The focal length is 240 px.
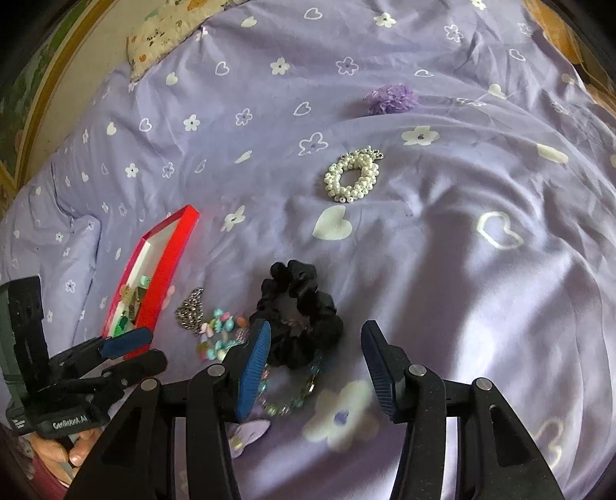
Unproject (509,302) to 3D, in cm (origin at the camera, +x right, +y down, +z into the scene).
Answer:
(10.2, 2.0, 9.1)

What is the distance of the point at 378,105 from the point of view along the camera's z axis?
10.26 inches

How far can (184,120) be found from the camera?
0.431 meters

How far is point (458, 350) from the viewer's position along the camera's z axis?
91 mm

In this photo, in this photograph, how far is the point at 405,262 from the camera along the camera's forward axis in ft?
0.484

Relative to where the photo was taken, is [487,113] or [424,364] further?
[487,113]

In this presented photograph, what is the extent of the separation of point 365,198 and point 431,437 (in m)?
0.188

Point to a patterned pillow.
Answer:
[166,26]

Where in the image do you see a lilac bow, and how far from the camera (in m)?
[245,430], 0.108 m

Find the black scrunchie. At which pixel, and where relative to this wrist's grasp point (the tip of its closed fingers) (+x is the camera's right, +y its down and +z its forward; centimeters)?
(301, 307), offset (-0.9, -0.7, 2.7)

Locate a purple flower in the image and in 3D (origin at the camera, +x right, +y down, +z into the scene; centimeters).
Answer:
(390,98), at (10.2, -21.8, 24.5)

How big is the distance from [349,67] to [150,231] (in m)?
0.529

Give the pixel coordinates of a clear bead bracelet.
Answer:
(292, 395)

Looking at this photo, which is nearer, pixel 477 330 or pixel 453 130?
pixel 477 330

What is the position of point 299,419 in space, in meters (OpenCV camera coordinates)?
(-0.008, 0.090, 0.115)

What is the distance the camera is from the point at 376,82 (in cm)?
32.2

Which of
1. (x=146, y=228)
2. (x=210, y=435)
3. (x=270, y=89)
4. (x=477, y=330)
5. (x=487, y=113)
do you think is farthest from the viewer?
(x=146, y=228)

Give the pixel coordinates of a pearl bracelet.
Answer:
(352, 178)

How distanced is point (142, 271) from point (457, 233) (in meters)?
0.514

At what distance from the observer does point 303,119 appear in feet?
1.155

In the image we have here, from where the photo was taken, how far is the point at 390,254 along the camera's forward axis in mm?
157

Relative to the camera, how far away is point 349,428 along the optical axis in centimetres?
10.1

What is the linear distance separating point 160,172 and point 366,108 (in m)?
0.518
